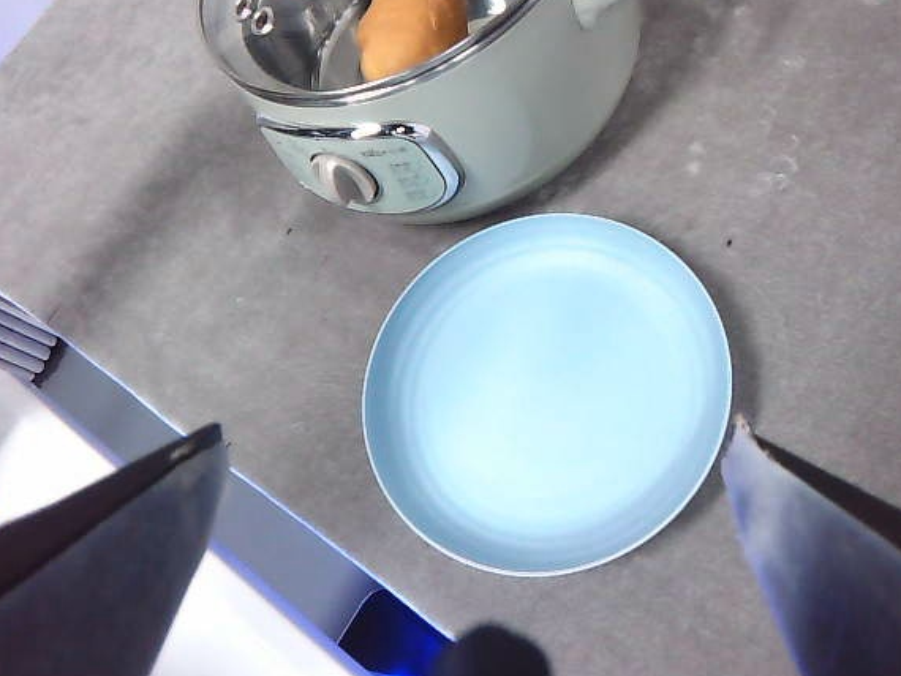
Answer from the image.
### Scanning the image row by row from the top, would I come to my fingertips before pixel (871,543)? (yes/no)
yes

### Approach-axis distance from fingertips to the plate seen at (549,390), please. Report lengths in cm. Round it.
23

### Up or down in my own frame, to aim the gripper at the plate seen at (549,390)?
down

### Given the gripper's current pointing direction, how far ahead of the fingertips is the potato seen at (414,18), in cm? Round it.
32

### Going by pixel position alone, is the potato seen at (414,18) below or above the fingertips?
above

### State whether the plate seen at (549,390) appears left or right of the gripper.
right

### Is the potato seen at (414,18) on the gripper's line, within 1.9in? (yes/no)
no

